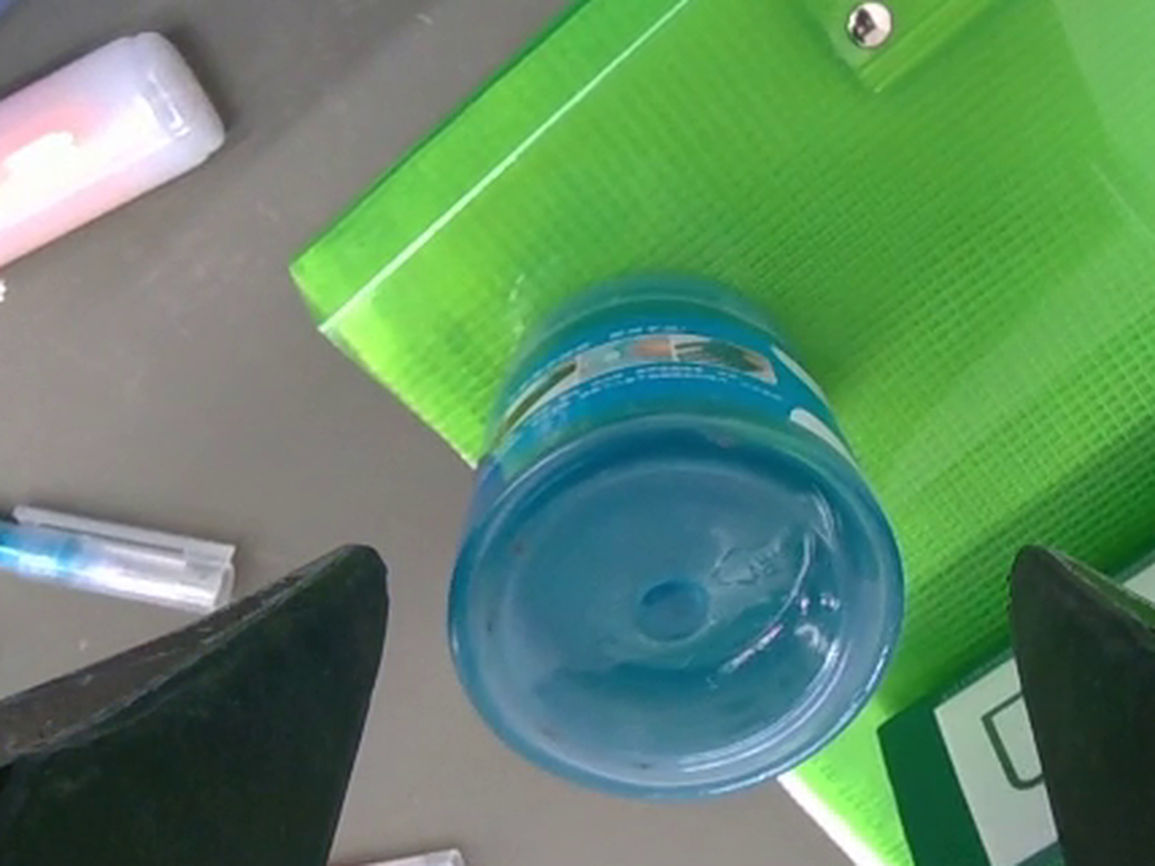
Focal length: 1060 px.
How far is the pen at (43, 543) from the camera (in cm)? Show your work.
Physical size ≈ 1.4 cm
Edges: (37, 578), (50, 512)
Size in the image = √((50 - 37)² + (578 - 512)²) = 67 px
Depth = focal length × physical size / size in the image = 1060 × 1.4 / 67 = 22.1 cm
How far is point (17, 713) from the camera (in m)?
0.087
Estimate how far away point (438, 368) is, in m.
0.206
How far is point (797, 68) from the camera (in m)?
0.189
